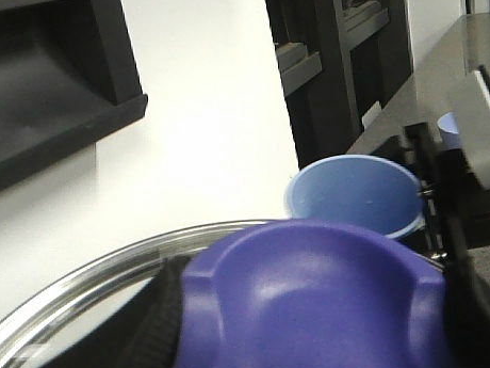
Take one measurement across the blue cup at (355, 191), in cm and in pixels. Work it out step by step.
Real size ~ 8.4 cm
Edge pixels: (293, 178), (423, 205)
Size in the image = sqrt((423 - 293)**2 + (205 - 178)**2) = 133 px
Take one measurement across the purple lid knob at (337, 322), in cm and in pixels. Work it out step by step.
Real size ~ 4.7 cm
Edge pixels: (182, 322), (443, 322)
Size in the image = 443 - 182 = 261 px
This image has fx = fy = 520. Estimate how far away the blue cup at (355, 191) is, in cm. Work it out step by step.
Depth = focal length * real size / size in the image = 520 * 8.4 / 133 = 32.8 cm
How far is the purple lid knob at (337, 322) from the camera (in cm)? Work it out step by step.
Depth = focal length * real size / size in the image = 520 * 4.7 / 261 = 9.4 cm
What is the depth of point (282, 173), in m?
0.866
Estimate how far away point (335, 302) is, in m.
0.106
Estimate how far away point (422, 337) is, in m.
0.097
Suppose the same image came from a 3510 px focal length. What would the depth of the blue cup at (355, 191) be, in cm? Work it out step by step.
Depth = focal length * real size / size in the image = 3510 * 8.4 / 133 = 221.7 cm
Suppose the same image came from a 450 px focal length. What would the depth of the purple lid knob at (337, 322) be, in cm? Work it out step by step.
Depth = focal length * real size / size in the image = 450 * 4.7 / 261 = 8.1 cm
